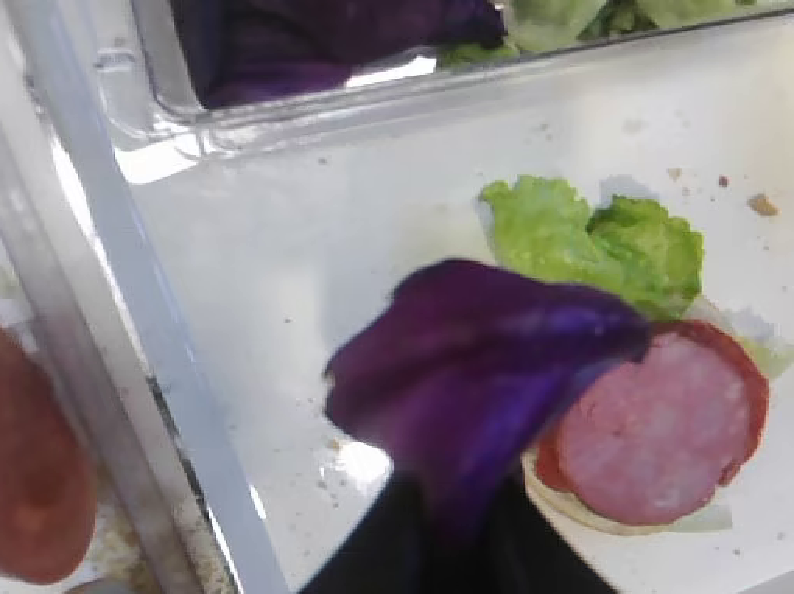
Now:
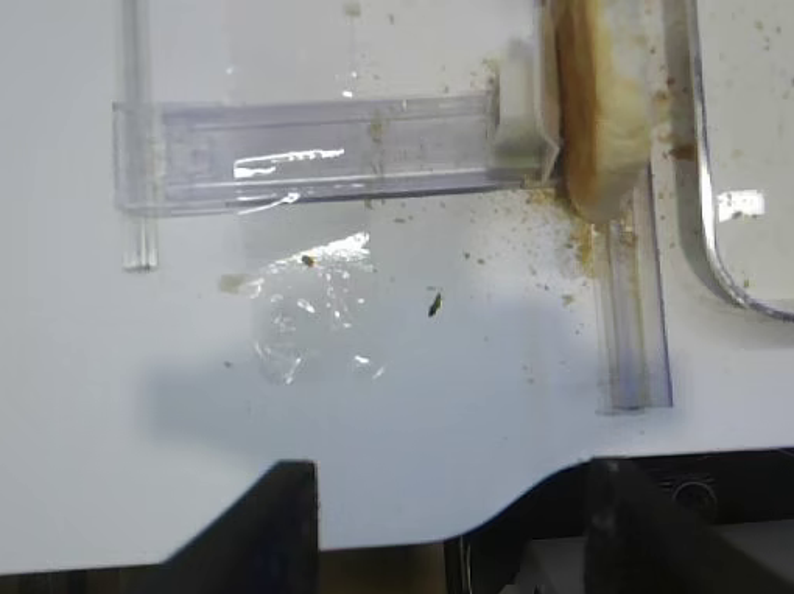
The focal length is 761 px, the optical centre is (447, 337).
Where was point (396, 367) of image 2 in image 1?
out of view
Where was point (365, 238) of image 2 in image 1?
out of view
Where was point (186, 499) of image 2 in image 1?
out of view
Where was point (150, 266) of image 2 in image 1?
out of view
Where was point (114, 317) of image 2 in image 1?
out of view
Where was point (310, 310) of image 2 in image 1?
out of view
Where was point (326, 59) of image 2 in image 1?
out of view
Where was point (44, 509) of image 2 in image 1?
out of view
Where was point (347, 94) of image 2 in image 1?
out of view
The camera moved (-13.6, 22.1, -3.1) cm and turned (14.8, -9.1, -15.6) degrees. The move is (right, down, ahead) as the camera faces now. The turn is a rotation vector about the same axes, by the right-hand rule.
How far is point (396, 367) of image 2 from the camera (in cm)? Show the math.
Same point in image 1: out of view, so can't triangulate
Depth ~ 26.8 cm
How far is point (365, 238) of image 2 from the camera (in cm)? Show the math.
Same point in image 1: out of view, so can't triangulate
Depth ~ 27.2 cm
